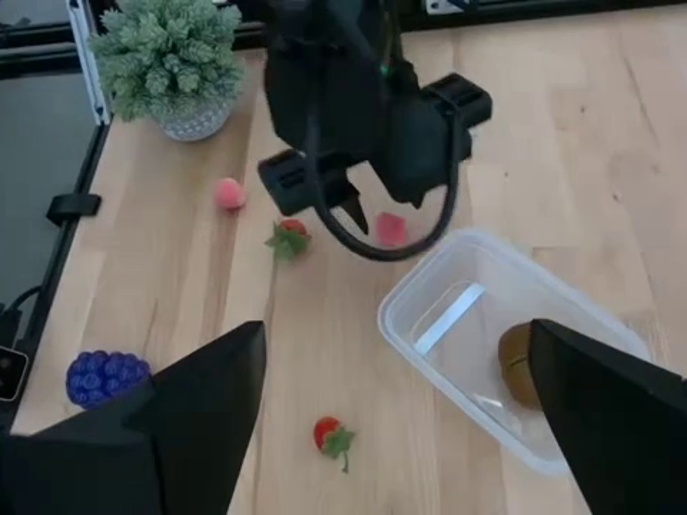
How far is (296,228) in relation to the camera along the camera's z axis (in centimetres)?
44.4

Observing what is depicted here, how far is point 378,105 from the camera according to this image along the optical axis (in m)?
0.22

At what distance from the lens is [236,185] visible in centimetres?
47.4

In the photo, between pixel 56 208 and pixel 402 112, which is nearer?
pixel 402 112

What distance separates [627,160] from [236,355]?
0.48 m

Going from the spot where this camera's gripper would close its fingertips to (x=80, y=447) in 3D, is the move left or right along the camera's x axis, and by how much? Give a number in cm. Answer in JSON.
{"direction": "left", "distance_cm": 3.9}

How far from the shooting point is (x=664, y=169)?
43.3 centimetres

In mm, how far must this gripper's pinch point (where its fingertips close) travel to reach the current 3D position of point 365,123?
145

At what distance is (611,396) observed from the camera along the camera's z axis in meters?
0.07

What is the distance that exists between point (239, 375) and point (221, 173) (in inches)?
17.81

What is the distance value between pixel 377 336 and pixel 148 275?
0.24 m

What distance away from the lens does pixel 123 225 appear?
1.631ft

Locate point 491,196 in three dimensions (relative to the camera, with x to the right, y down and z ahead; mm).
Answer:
(144, -59, 447)

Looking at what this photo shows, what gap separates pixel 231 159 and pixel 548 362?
0.47 metres

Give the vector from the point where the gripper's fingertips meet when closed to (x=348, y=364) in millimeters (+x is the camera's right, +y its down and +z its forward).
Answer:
(-8, 71, 285)

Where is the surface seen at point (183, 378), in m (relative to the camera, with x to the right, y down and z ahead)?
(-0.026, 0.019, 0.075)

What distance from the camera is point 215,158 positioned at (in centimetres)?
52.2

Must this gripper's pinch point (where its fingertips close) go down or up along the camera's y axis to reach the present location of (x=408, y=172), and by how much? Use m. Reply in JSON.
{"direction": "up", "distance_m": 0.071}

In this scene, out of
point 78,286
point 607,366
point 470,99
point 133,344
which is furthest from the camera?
point 78,286

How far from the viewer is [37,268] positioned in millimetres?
486

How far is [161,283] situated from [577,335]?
0.43 metres

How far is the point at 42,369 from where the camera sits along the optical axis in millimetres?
434

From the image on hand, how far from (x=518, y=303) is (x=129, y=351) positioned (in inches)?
13.87

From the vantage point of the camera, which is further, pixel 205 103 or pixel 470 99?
pixel 205 103

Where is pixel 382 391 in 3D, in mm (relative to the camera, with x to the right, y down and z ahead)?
(32, 110, 380)

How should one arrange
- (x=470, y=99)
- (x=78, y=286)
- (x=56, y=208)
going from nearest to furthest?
(x=470, y=99)
(x=78, y=286)
(x=56, y=208)

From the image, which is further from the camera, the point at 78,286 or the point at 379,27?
the point at 78,286
